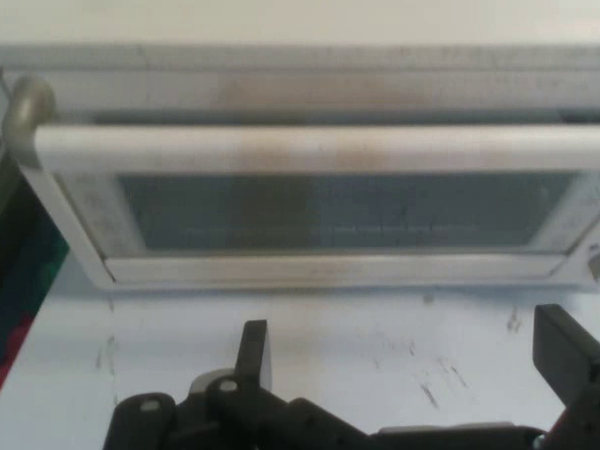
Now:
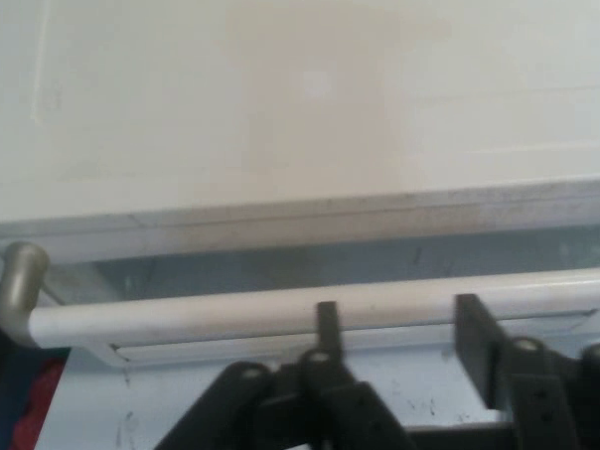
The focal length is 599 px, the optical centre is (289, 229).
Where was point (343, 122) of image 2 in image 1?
out of view
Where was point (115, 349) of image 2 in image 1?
[103, 259]
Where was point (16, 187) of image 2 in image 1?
[32, 20]
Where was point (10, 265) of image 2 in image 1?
[18, 95]
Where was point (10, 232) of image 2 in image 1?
[22, 62]
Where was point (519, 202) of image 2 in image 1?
[508, 70]
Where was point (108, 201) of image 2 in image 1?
[120, 35]
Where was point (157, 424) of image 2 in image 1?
[138, 349]
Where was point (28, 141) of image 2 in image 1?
out of view
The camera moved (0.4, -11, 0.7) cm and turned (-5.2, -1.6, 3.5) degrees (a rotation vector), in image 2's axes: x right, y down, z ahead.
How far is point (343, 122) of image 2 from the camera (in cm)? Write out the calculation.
Match in image 1: out of view, so can't triangulate
Depth by eye ≈ 31.9 cm
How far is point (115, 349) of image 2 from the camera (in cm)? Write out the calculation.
Match in image 1: (103, 259)
Lens distortion: small
Corrected for the turn = (103, 259) rotated by (5.2, 1.6, -3.5) degrees = (122, 215)
Disparity in y = 215 − 349 = -134 px
Pixels from centre = 215 − 229 = -14 px
Depth = (focal length × move down − pixels from centre × move ahead) / disparity = (599 × (-11) − (-14) × 0.7) / (-134) = (-6589 − (-9.8)) / (-134) = -6579.2 / (-134) = 49.1 cm
